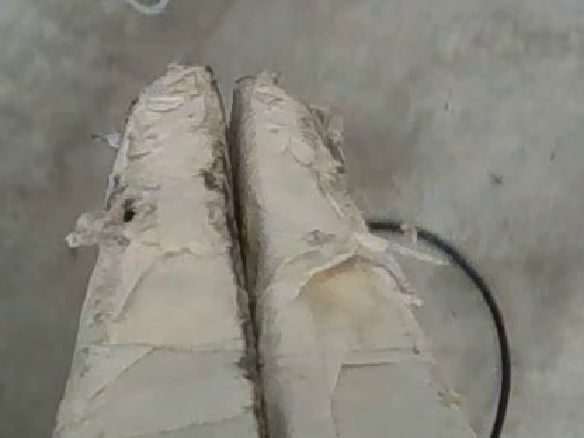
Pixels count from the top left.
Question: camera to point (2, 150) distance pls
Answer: ~62.2 centimeters

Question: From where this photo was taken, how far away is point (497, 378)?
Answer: ~65.9 centimeters

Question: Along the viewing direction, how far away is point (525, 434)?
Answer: ~66.4 centimeters

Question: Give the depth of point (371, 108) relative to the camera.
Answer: ~64.5 centimeters

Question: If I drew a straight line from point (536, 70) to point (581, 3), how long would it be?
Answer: ~5.7 centimeters

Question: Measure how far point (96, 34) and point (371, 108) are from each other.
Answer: ~20.2 centimeters

